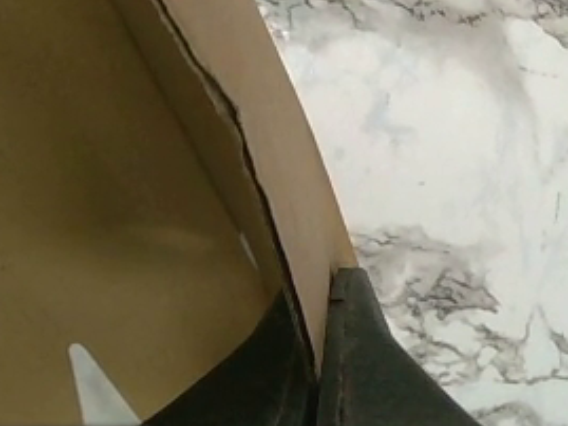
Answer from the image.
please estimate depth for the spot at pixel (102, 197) about 9.2 inches
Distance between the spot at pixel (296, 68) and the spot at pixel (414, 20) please about 1.8 inches
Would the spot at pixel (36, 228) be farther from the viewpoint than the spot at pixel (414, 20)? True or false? false
